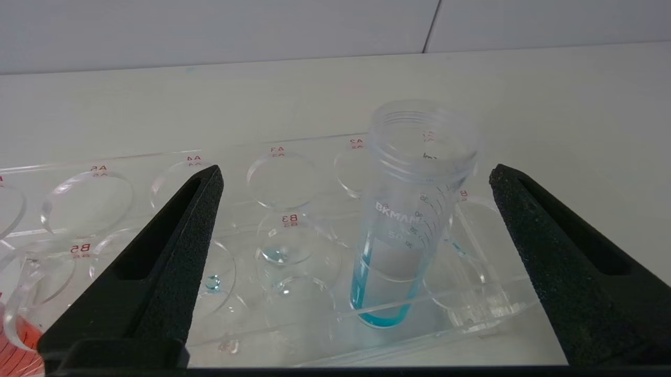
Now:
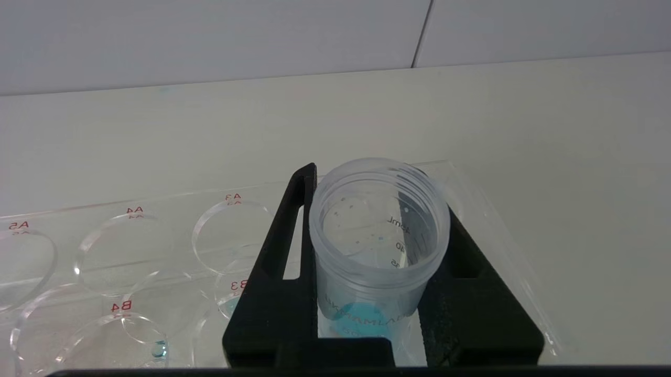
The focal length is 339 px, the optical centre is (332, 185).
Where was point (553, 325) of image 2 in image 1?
hidden
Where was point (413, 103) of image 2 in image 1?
[427, 82]
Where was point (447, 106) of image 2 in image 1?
[456, 85]
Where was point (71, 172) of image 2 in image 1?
[135, 128]
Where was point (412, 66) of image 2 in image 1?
[423, 51]
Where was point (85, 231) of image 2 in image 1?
[153, 175]
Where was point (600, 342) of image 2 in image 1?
hidden
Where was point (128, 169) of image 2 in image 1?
[184, 127]
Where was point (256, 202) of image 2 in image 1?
[295, 157]
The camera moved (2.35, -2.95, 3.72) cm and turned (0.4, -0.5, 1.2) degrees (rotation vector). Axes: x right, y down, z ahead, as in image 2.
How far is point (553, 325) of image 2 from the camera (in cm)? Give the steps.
Match in image 1: hidden, so can't triangulate
Depth ≈ 18.6 cm
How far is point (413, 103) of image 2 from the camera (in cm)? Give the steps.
Match in image 1: (427, 82)
Lens distortion: small
With the camera's turn undone = (427, 82) rotated by (-0.4, 0.5, -1.2) degrees = (428, 82)
Disparity in y = 82 − 103 = -21 px
Pixels from centre = 82 − 185 = -103 px
Depth = (focal length × move down − pixels from centre × move ahead) / disparity = (339 × (-2.95) − (-103) × 3.72) / (-21) = (-1000.05 − (-383.16)) / (-21) = -616.89 / (-21) = 29.4 cm
